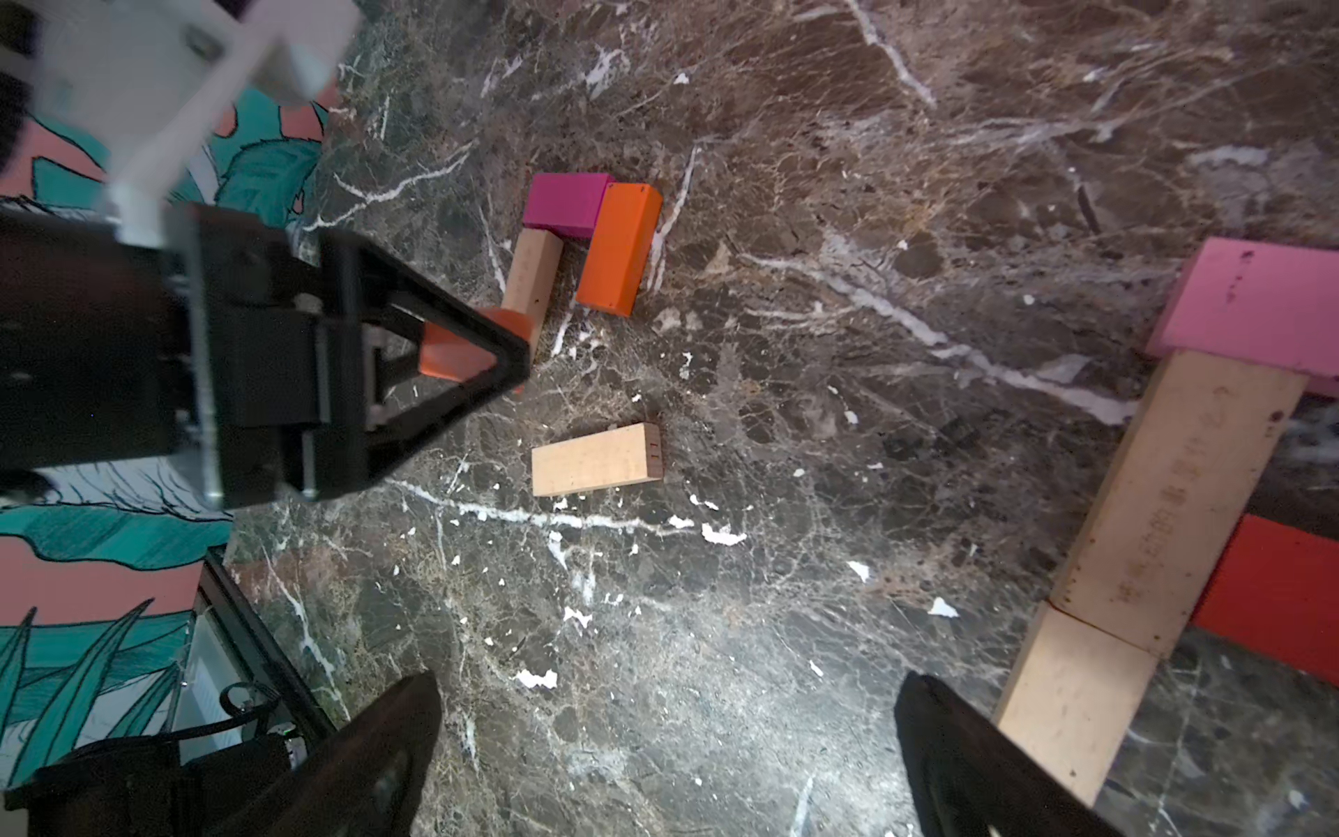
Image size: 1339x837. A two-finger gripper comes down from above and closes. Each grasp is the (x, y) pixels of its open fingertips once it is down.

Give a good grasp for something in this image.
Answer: [[596, 416], [602, 511]]

